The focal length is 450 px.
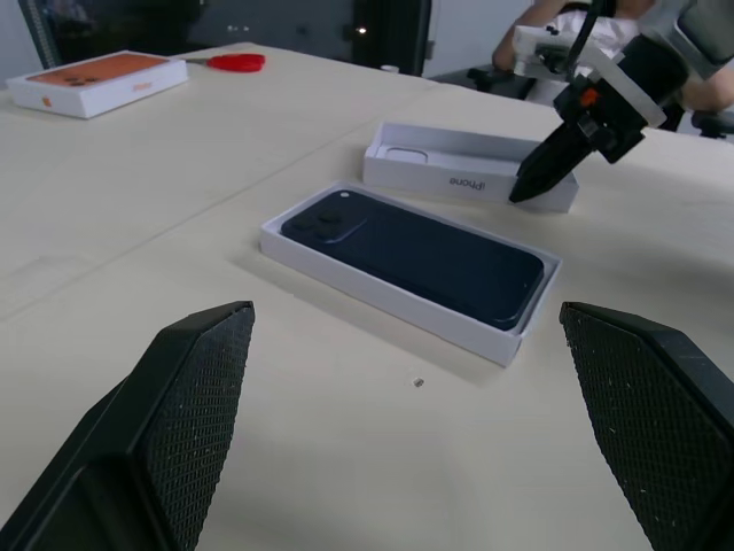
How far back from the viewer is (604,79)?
30.1 centimetres

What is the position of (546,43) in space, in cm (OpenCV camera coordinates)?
(12.0, -15.7, 29.9)

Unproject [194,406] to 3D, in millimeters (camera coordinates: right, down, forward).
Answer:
(-27, 20, 70)

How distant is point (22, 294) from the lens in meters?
0.26

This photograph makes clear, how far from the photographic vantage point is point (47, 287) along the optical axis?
0.26m

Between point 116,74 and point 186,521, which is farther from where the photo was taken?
point 116,74

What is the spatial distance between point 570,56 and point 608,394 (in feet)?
0.93

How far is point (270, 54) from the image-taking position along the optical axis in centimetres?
76.6

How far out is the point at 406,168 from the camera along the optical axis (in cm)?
38.1

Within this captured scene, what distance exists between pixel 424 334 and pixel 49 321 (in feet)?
0.67

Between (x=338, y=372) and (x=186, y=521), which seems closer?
(x=186, y=521)

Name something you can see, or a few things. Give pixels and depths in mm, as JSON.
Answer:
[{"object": "white box", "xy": [333, 271], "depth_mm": 269}]

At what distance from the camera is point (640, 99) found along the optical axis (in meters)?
0.30

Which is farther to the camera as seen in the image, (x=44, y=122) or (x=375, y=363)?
(x=44, y=122)

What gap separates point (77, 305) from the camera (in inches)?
9.87

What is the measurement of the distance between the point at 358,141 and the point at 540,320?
28.6 centimetres

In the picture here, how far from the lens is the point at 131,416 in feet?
0.20

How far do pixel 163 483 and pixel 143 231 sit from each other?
290mm
